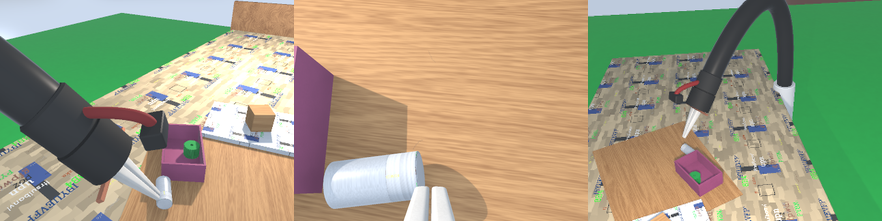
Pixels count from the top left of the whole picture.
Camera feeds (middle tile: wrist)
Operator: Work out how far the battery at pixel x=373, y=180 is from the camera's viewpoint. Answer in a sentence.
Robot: The range from the camera to the battery at pixel x=373, y=180 is 14 cm.
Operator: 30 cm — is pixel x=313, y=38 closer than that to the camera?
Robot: Yes.
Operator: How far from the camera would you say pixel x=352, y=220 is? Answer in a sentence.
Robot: Along the camera's viewing axis, pixel x=352, y=220 is 16 cm out.
